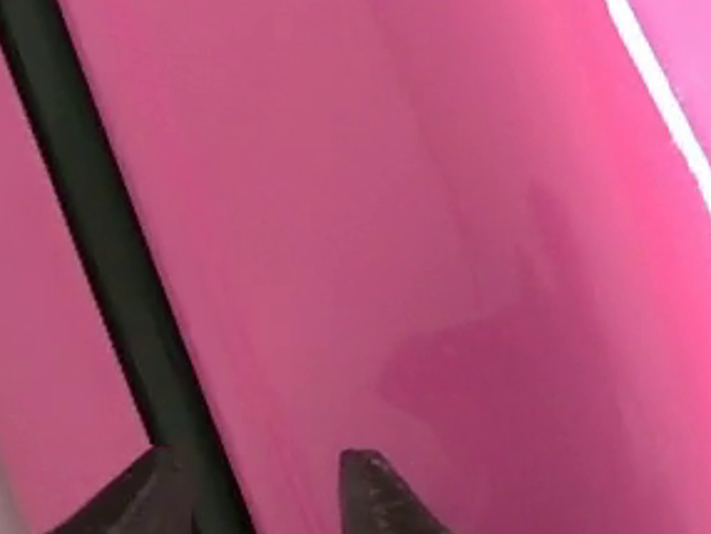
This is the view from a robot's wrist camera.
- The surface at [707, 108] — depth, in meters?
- 0.159 meters
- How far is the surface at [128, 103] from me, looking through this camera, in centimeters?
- 18.2 centimeters
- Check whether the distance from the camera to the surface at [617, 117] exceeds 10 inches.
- no
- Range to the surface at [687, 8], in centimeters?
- 16.4 centimeters
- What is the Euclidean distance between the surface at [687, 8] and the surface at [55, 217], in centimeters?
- 13.4 centimeters
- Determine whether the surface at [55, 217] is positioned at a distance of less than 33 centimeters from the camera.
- yes
